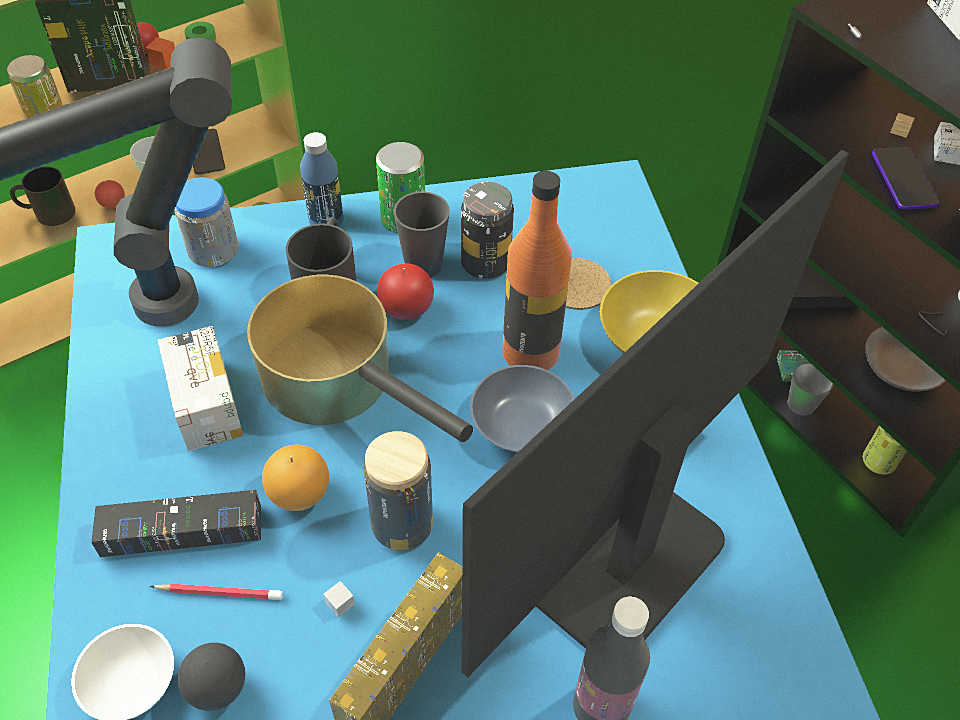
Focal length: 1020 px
Prompt: depth from camera for the jar at pixel <206, 223>
Response: 1.36 m

Prompt: Camera distance of the cup at pixel <422, 241>?
Response: 1.35 m

Prompt: What distance separates the bottle at pixel <537, 281> from the camera?
Response: 1.18 m

Prompt: What distance is the spot at pixel <527, 227> from the camera at?
Response: 1.16 m

Prompt: Need depth of the box at pixel <176, 523> from the camera.
Response: 1.14 m

